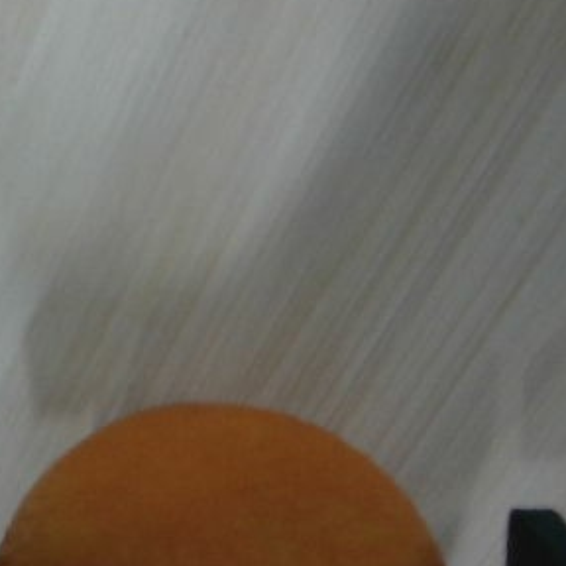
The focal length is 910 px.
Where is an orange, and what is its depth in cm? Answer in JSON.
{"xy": [203, 541], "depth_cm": 11.8}
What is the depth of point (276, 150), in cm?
14.6
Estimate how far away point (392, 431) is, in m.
0.163
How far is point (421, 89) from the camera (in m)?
0.141
